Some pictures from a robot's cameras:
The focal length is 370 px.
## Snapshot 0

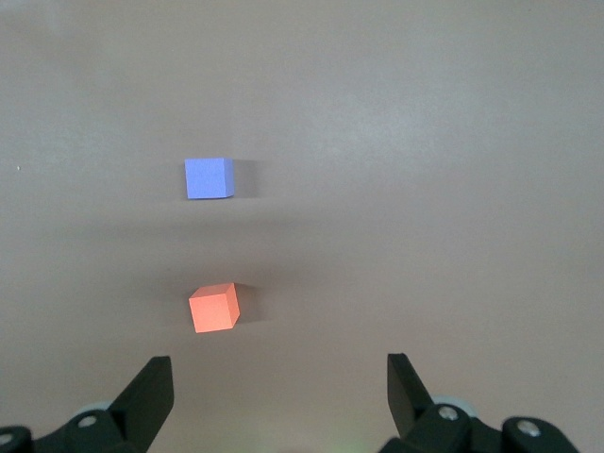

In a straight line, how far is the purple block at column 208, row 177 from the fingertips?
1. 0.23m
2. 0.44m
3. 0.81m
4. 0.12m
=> 2
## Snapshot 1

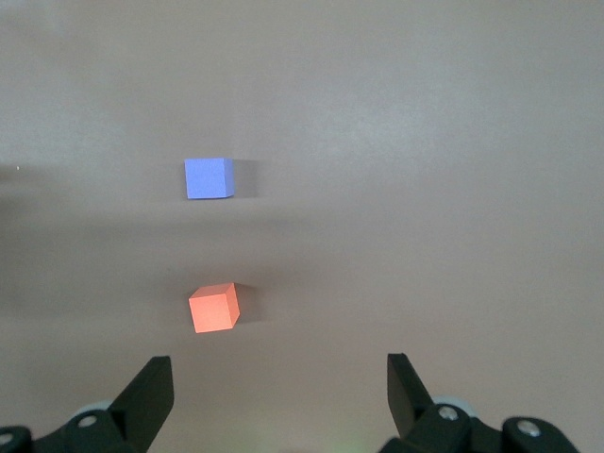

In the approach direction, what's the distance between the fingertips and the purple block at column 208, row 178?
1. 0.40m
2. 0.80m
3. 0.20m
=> 1
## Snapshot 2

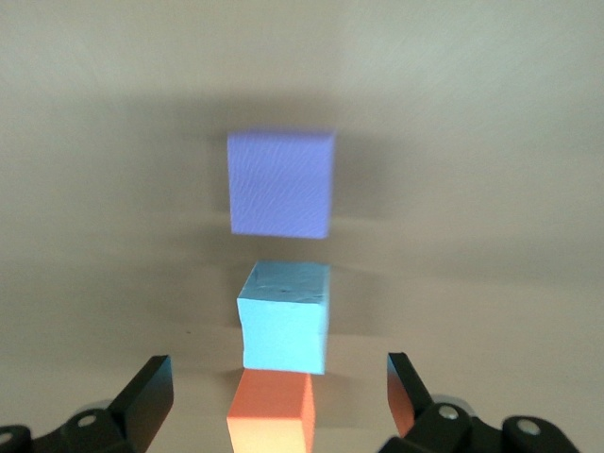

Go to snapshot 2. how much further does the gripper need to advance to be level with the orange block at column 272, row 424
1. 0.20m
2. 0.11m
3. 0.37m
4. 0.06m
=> 2
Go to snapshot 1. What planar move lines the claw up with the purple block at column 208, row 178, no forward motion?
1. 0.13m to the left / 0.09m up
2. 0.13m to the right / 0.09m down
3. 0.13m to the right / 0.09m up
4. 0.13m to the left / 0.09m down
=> 1
